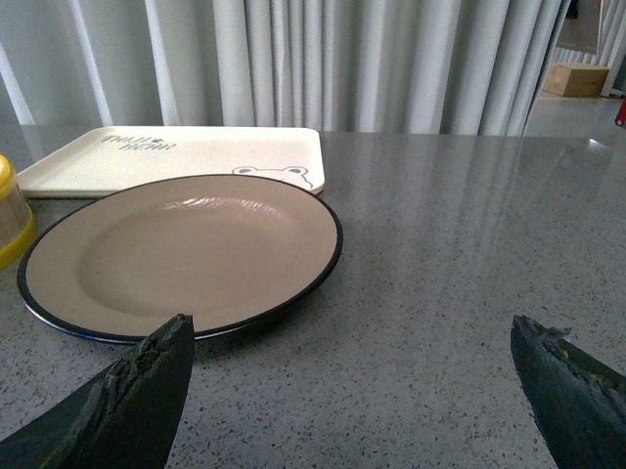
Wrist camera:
Input: From the camera, how far is the plate at (187, 258)? [mm] A rough figure will do. Just the number.
Output: 322
Input: From the camera, how far is pixel (181, 19)? [mm] A rough figure will do. Just the number.
Output: 632
Input: From the camera, how far is pixel (324, 338)? [mm] A rough figure will do. Just the number.
Output: 267
